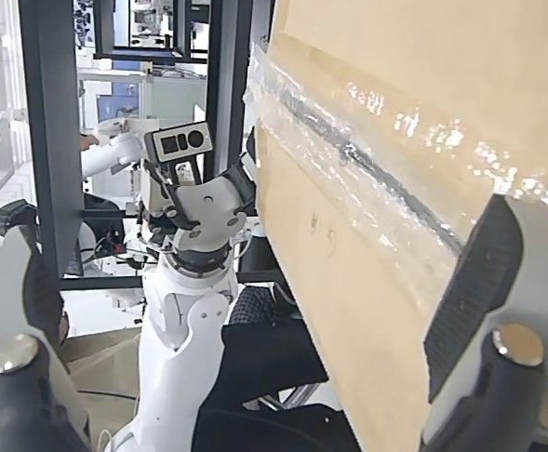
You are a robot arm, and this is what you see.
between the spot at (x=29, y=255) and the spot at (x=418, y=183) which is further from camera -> the spot at (x=418, y=183)
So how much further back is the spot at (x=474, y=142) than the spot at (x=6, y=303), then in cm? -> The gap is 3.0 centimeters.
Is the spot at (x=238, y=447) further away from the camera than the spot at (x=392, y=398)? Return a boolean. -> true
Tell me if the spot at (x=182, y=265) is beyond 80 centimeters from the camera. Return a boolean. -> false
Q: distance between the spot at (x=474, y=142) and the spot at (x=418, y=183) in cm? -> Approximately 3.0 centimeters.
